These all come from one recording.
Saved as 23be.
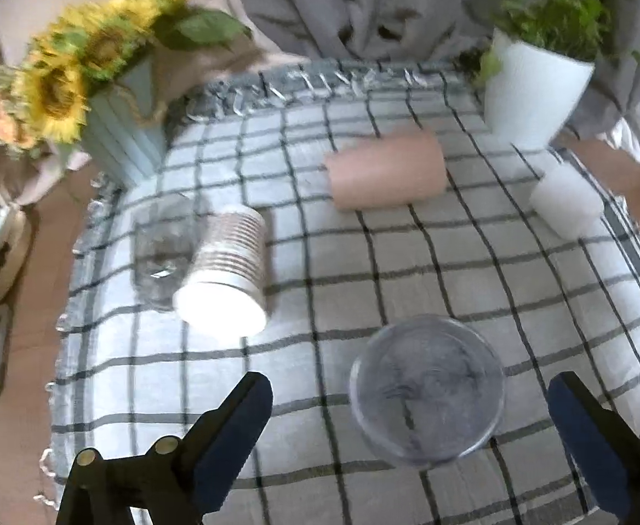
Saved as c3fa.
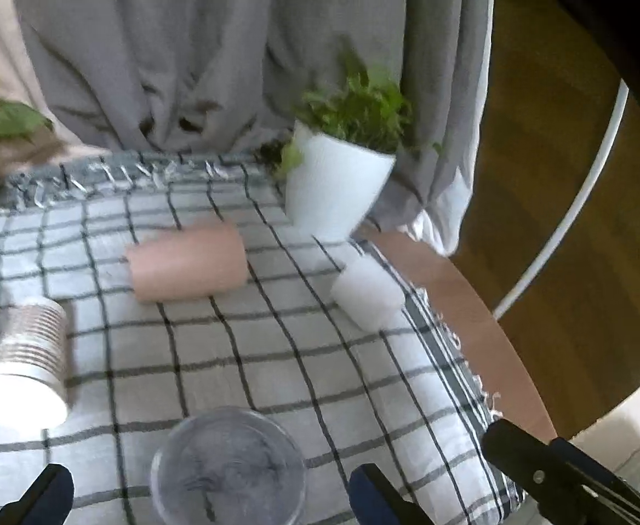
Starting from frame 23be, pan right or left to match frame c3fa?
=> Right.
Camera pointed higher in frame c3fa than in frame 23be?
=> Yes.
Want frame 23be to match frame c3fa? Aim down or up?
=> Up.
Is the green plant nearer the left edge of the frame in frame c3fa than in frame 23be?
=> Yes.
